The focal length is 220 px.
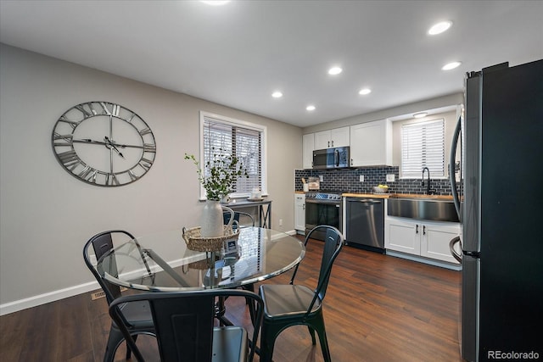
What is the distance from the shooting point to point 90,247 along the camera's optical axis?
247 cm

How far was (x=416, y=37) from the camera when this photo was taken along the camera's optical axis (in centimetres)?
189

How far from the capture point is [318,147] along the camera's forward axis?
4.74 meters

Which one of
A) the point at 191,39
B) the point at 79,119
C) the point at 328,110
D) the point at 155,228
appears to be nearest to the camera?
the point at 191,39

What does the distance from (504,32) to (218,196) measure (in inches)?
106

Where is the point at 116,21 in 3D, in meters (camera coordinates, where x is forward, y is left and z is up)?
(1.69, 1.20, 1.23)

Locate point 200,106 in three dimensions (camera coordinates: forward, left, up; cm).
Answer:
(332, 108, 114)

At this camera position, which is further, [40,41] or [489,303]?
[40,41]

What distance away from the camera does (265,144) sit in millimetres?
4281

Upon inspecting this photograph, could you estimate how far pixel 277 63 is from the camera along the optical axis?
231cm

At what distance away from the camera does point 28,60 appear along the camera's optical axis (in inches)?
82.0

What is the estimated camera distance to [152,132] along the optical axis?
9.28 ft

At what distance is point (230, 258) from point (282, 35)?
1850 millimetres

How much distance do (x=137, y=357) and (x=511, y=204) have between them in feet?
6.34

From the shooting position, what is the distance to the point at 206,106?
3.39m

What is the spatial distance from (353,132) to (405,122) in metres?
0.87

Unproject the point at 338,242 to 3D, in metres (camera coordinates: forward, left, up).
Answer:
(1.34, -0.41, -0.38)

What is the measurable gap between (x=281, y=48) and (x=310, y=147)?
9.83 feet

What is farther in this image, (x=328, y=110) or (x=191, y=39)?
(x=328, y=110)

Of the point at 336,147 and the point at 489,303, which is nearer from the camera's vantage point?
the point at 489,303

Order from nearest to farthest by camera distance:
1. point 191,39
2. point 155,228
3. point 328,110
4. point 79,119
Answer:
point 191,39
point 79,119
point 155,228
point 328,110

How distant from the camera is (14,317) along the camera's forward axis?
1925mm

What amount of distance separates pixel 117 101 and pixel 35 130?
80 cm
